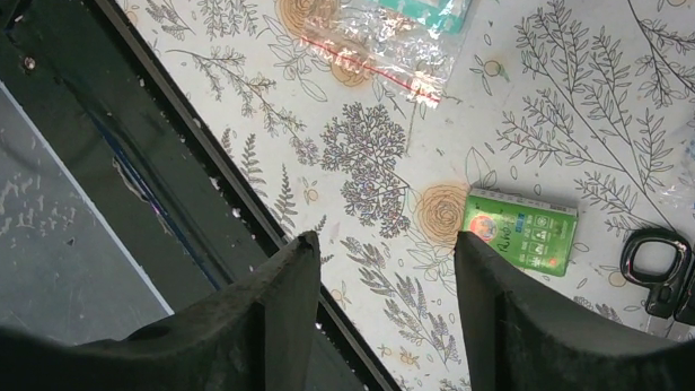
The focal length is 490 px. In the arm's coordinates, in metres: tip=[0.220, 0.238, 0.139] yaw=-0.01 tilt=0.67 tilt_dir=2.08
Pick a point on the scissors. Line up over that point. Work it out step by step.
Scissors: at (682, 296)
Where the gripper would land: (480, 145)
Gap right in the picture ≈ 0.109 m
Gap up in the picture ≈ -0.070 m
Picture right, in the arm's axes = (cos(yaw), sin(yaw)) = (cos(-0.01), sin(-0.01)) = (1.000, -0.010)
Picture up, in the arm's axes = (-sin(yaw), cos(yaw)) = (0.010, 1.000)
Move = gap right · picture right + gap up · picture up = 0.109 · (1.000, -0.010) + (-0.070) · (0.010, 1.000) = (0.108, -0.071) m
Target = tip + move = (0.220, 0.238) + (0.108, -0.071) = (0.328, 0.167) m
Distance to move = √(0.108² + (-0.071)²) = 0.129 m
Lined up before moving (within 0.02 m)? 0.129 ≥ 0.02, so no
